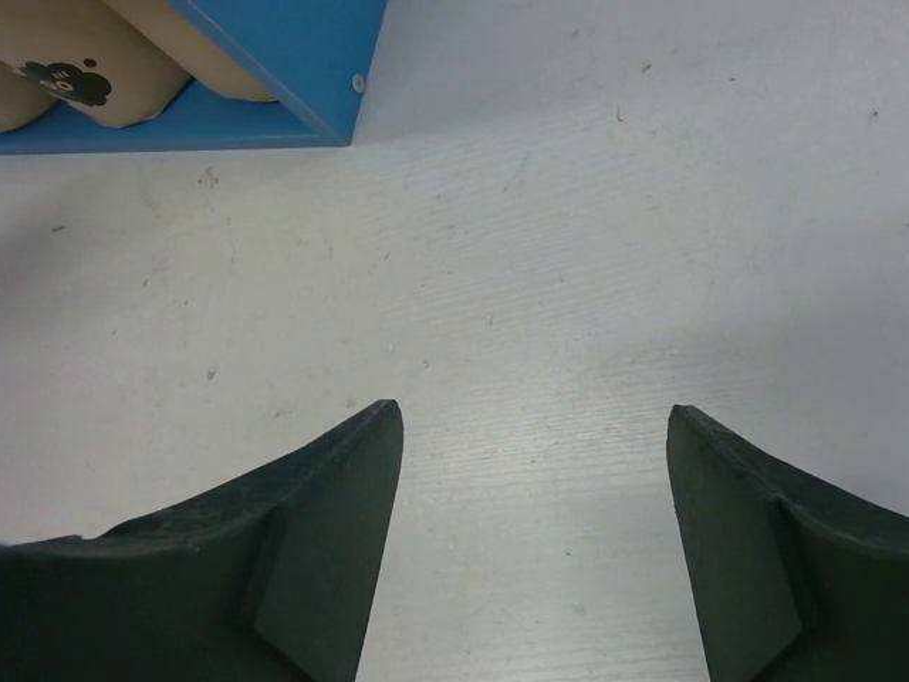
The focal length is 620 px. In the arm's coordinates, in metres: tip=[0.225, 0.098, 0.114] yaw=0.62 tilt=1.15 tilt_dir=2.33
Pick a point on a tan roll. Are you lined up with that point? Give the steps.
Tan roll: at (60, 73)
Where the gripper would land if it went straight down: (622, 450)
Gap right in the image ≈ -0.297 m
Gap up in the image ≈ 0.210 m
Image right, in the arm's axes = (cos(yaw), sin(yaw)) = (cos(0.62), sin(0.62)) = (0.814, 0.581)
Image up, in the arm's axes = (-sin(yaw), cos(yaw)) = (-0.581, 0.814)
Move = gap right × image right + gap up × image up = -0.297 × (0.814, 0.581) + 0.210 × (-0.581, 0.814) = (-0.364, -0.002) m
Target = tip + move = (0.225, 0.098) + (-0.364, -0.002) = (-0.139, 0.096) m
Distance to move = √((-0.364)² + (-0.002)²) = 0.364 m
Lined up (within 0.02 m)? 0.364 ≥ 0.02, so no
